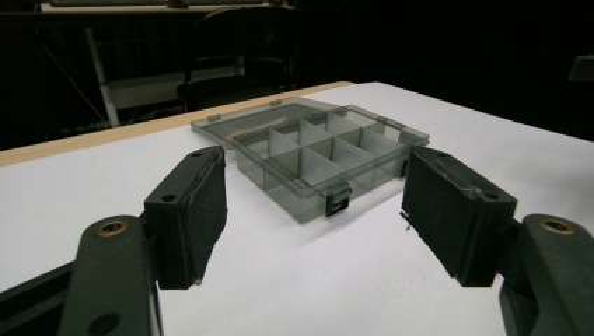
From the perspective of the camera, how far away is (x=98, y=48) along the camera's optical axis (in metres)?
1.47

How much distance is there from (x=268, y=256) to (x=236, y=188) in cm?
10.6

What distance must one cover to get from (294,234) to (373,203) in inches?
3.69

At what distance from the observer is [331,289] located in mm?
224

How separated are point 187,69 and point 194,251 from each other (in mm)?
1138

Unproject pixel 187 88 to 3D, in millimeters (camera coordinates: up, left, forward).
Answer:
(297, 411, 1134)

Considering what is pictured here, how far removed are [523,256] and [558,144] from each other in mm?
520

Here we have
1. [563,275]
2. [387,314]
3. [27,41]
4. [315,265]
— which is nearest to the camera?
[563,275]

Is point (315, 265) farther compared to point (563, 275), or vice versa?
point (315, 265)

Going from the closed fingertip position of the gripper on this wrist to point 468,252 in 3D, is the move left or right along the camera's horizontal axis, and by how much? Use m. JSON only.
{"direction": "right", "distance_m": 0.039}

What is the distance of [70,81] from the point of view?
161.3cm

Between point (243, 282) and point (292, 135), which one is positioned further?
point (292, 135)

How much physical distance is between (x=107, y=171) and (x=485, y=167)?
459mm

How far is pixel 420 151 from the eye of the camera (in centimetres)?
10.1

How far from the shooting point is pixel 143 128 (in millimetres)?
483

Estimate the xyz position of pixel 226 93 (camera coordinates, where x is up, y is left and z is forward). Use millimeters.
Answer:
(313, 295, 1266)

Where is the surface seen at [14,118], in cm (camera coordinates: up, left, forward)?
(24.6, 138.7, 148.3)

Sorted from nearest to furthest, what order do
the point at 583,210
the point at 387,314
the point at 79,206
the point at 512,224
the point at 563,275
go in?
1. the point at 563,275
2. the point at 512,224
3. the point at 387,314
4. the point at 79,206
5. the point at 583,210

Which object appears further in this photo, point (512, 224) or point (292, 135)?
point (292, 135)

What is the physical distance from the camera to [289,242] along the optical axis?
26.2cm

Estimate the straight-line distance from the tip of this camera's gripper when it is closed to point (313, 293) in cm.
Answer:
14.8

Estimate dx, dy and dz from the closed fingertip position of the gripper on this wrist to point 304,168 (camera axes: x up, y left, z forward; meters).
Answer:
(-0.005, -0.004, 0.224)

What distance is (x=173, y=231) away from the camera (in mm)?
69

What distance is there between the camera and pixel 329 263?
244mm

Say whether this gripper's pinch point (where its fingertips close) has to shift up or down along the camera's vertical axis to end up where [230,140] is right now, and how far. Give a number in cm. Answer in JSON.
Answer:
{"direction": "up", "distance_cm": 2.7}

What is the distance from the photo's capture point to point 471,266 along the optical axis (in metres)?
0.08

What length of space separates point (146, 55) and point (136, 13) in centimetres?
67.2
